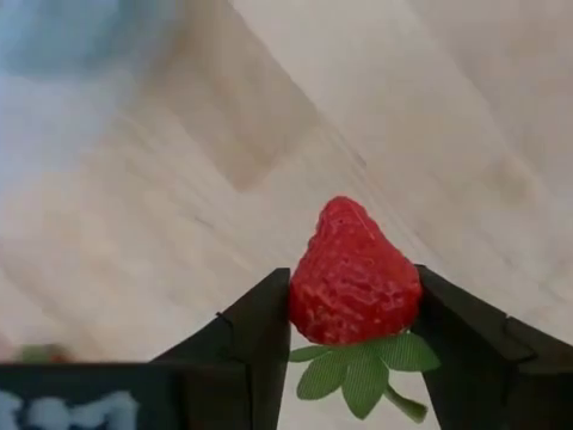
**How long would a straight line from the spot at pixel 6,227 to the red strawberry at 353,284 be? (in m) Digits only.**
0.206

**Next, the distance between the spot at pixel 184,133 and the spot at pixel 528,93. (in m) Digits only.**
0.129

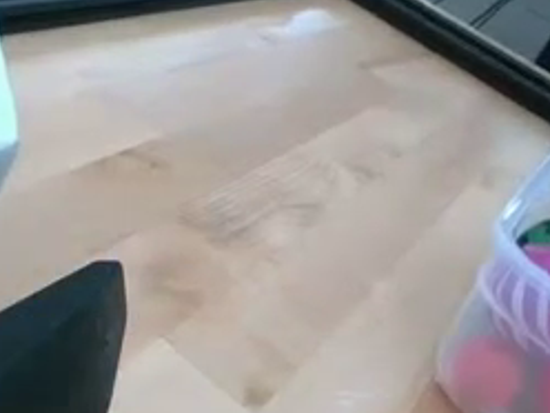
**How long would a straight line from the tub at 520,363 to the spot at pixel 433,32 be? (in m) Digits only.**
0.506

**Next, the distance between the spot at pixel 471,54 and the spot at pixel 194,12. (in m) Digits only.**
0.307

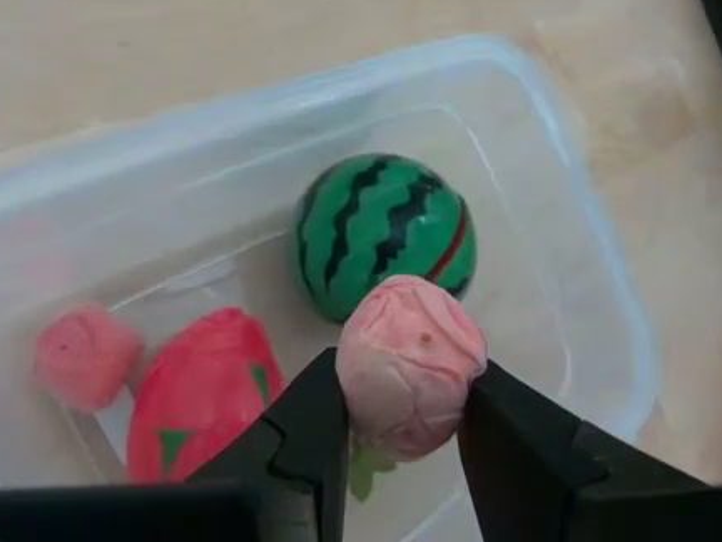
**How long would a straight line from the pink ball at 410,363 to the green striped ball at 383,233 be? (in m) Digits only.**
0.076

**Next, the distance between the spot at pixel 164,412 and the spot at pixel 706,263. (in m) Digits only.**
0.330

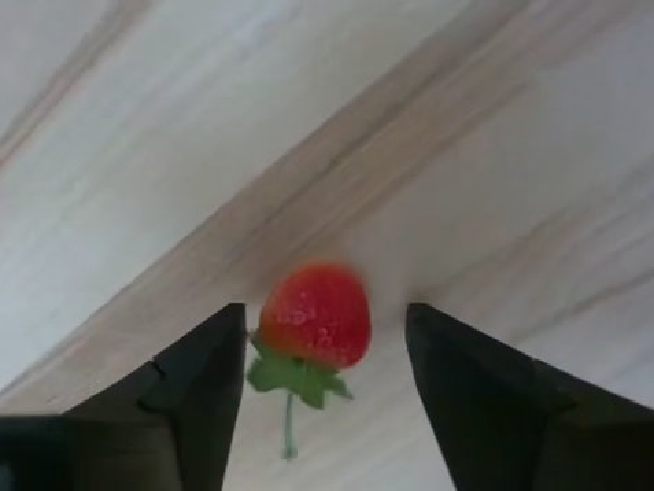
**How long would a straight line from the spot at pixel 202,438 to the red strawberry at 314,317 be? (in m) Digits only.**
0.037

**Next, the distance between the spot at pixel 523,210 and the spot at pixel 602,216. (in m) Digits only.**
0.016

